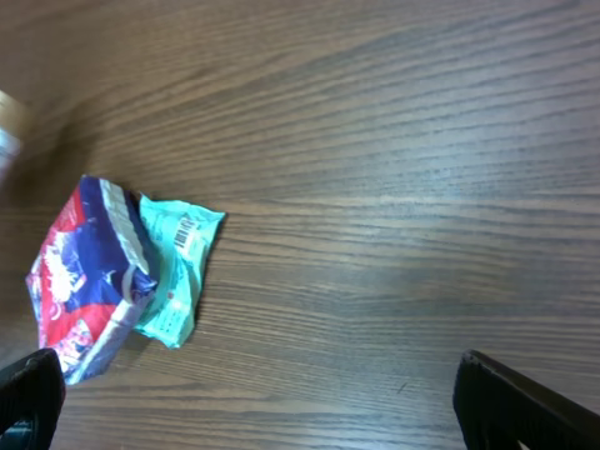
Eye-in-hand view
Side of the packet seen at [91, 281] the gripper is on (as seen in the image): right
The correct sideways move for the gripper to line up with the green pouch is to the left.
